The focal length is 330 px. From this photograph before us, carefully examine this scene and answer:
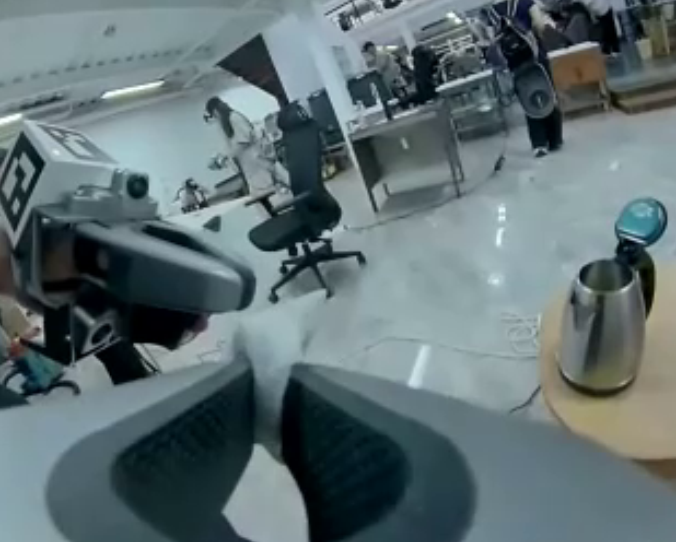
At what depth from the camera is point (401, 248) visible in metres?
2.284

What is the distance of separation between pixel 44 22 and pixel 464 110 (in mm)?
4795

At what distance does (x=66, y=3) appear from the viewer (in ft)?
5.186

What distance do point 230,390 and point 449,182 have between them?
125.85 inches

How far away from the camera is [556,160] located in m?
2.534

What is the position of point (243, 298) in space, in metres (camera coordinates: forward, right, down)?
(0.159, -0.046, 0.014)

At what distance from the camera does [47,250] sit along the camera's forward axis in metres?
0.140

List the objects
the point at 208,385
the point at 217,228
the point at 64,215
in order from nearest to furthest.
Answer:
the point at 208,385 → the point at 64,215 → the point at 217,228

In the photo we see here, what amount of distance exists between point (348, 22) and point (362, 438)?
18.364 ft

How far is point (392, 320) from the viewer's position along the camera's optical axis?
168.9 cm

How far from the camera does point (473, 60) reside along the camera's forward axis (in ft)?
12.485

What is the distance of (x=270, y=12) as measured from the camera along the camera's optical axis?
11.902 ft

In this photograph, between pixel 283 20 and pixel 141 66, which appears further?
pixel 283 20

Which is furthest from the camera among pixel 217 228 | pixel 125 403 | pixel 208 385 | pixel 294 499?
pixel 217 228

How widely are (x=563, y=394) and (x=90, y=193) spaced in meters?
0.732

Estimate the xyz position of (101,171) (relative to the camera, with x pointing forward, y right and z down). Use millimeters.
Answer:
(165, -145, -58)

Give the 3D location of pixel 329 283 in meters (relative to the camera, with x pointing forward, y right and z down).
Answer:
(2.203, -0.056, 0.081)

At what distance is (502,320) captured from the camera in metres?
1.421

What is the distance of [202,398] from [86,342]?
5.15 inches

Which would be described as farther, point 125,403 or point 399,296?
point 399,296

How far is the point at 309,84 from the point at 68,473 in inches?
211.93

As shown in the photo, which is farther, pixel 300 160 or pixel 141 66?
pixel 141 66

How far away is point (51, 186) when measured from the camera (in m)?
0.135
